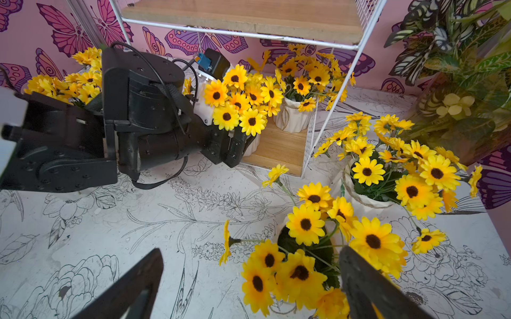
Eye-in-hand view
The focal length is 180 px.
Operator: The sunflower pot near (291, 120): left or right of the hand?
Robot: right
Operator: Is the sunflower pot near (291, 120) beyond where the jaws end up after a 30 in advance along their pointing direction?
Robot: no
